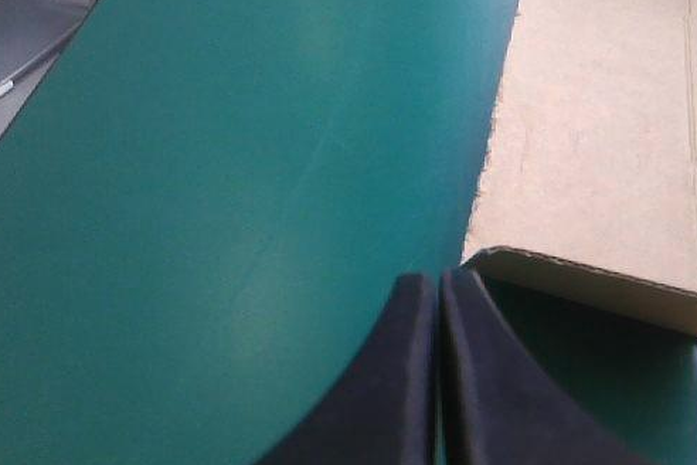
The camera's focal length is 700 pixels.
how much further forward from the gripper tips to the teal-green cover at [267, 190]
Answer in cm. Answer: 22.4 cm.
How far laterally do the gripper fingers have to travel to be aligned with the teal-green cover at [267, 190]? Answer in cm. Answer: 8.2 cm to the left.
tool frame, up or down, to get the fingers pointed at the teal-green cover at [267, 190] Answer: Down.
